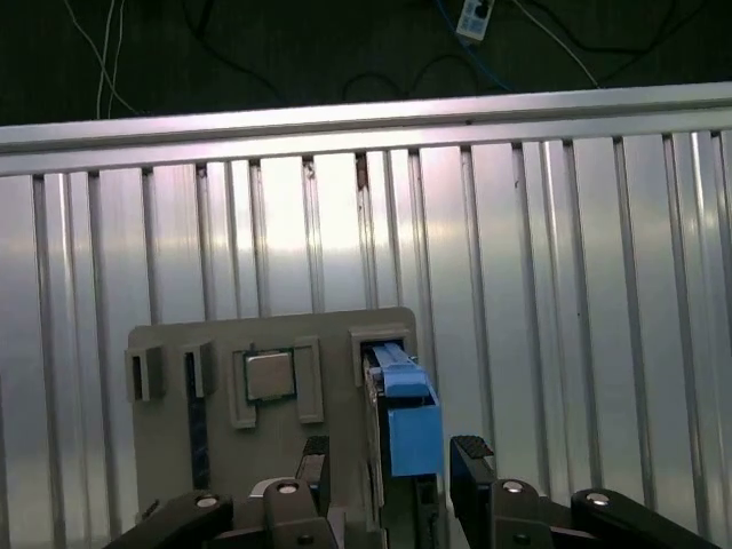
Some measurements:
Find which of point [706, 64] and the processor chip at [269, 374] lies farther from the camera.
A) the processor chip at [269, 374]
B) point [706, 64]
B)
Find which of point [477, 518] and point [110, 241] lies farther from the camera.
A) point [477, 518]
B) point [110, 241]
B)
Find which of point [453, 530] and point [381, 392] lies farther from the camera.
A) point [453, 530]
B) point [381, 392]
A)
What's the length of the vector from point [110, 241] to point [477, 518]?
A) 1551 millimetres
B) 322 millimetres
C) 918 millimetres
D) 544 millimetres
B)
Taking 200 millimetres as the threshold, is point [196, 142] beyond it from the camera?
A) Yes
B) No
A)
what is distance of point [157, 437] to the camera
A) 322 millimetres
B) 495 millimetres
A)
